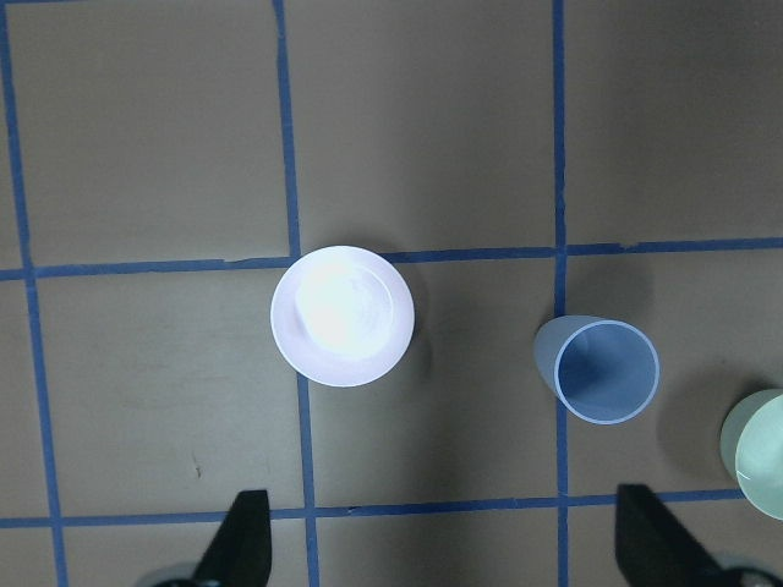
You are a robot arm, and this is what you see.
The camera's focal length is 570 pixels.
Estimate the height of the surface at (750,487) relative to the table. 1.7 centimetres
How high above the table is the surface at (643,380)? 9.0 centimetres
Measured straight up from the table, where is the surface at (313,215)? 0.0 centimetres
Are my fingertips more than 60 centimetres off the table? no
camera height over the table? 51.7 centimetres
